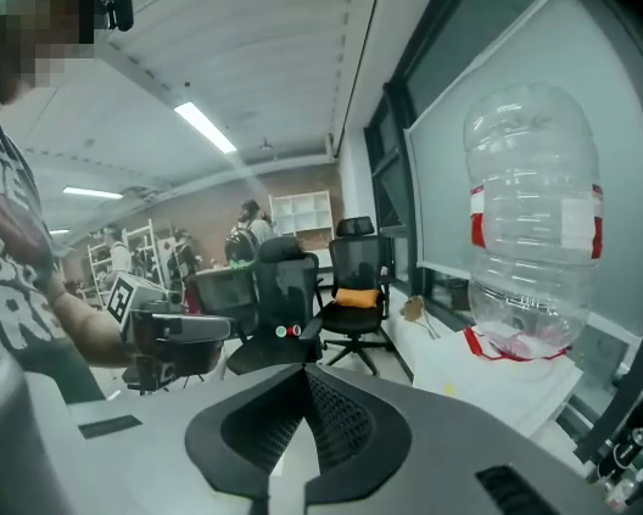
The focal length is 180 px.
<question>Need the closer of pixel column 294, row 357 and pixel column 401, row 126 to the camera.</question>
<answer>pixel column 294, row 357</answer>
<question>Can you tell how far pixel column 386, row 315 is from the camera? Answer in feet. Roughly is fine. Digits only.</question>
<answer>4</answer>
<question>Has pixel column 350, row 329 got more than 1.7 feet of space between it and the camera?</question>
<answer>Yep</answer>
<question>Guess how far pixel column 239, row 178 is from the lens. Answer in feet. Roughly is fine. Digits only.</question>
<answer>11</answer>
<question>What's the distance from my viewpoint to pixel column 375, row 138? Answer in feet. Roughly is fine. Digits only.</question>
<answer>8</answer>
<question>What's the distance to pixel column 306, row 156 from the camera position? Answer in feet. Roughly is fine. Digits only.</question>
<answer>10</answer>
